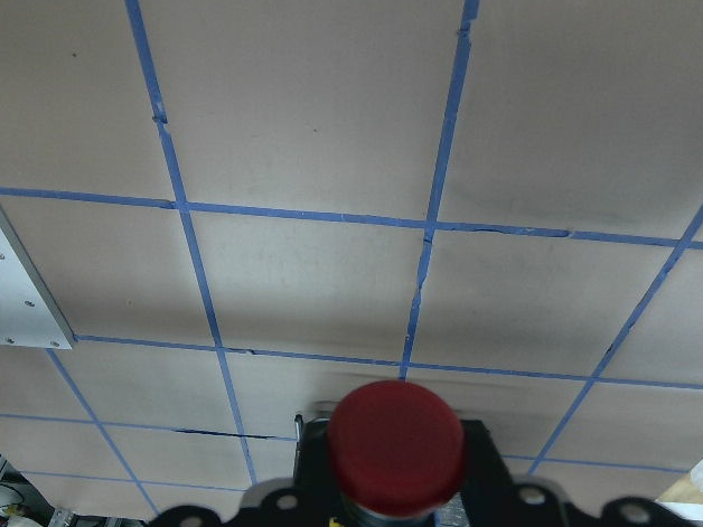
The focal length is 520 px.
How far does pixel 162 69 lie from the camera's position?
40.4cm

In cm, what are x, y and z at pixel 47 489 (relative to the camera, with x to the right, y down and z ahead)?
(-64.2, 47.8, 109.2)

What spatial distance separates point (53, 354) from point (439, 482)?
0.727m

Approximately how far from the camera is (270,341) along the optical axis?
65.1 cm

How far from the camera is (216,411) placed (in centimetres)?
79.0

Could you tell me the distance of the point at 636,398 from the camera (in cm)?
67.9

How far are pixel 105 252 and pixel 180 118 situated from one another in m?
0.204

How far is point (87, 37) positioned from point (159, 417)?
60.5cm

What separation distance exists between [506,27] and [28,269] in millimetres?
540

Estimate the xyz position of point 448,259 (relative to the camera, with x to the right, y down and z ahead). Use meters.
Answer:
(0.098, -0.005, 0.526)

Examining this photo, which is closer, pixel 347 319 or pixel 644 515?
pixel 644 515

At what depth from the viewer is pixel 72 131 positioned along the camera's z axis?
0.450 m

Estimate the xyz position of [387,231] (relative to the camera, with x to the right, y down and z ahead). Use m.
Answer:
(0.035, -0.032, 0.505)

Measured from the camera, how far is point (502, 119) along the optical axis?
1.355 ft

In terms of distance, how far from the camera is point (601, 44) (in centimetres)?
36.6

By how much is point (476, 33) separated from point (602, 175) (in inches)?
6.72

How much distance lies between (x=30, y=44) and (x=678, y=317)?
663 millimetres

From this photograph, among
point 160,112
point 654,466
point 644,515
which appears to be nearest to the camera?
point 644,515

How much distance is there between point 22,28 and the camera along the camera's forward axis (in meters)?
0.388

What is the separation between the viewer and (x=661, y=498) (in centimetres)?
93.3

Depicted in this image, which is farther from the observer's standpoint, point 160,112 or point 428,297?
point 428,297

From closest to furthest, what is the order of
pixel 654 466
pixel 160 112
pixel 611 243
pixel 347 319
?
pixel 160 112
pixel 611 243
pixel 347 319
pixel 654 466

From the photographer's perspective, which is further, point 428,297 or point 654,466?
point 654,466
